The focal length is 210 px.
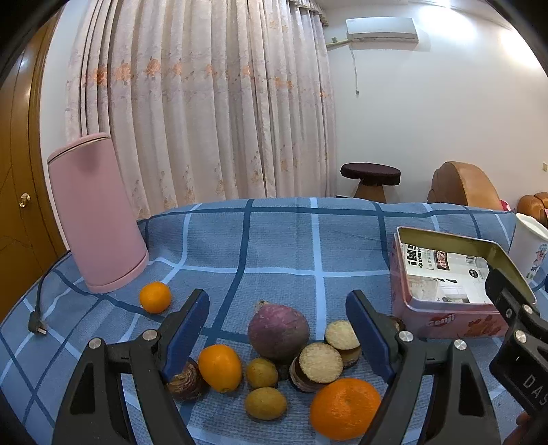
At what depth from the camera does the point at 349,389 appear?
101mm

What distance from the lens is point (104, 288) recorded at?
0.236m

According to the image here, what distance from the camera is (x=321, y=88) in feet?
5.921

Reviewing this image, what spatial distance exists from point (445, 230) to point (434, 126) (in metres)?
2.275

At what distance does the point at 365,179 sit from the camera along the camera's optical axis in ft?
6.084

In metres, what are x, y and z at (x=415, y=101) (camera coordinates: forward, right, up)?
(1.561, 1.523, 1.475)

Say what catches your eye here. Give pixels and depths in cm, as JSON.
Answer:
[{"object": "stray orange", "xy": [155, 297], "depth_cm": 20.1}, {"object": "blue checked table", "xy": [281, 240], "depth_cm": 30.7}, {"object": "pink canister", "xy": [96, 212], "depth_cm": 21.0}]

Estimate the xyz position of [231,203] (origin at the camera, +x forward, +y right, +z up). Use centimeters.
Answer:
(35.3, -7.6, 5.5)

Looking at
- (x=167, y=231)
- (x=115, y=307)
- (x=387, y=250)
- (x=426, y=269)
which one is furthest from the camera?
(x=167, y=231)

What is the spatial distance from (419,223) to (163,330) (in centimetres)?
35.7

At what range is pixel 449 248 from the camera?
0.797 ft

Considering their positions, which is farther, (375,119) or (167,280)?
(375,119)

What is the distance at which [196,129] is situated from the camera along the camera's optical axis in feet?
3.231

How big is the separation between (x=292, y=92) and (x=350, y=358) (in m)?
1.906

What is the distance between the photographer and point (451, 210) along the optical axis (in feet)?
0.924

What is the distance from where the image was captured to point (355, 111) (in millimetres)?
2034

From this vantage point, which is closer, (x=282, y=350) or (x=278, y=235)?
(x=282, y=350)

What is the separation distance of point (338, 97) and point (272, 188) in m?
1.610
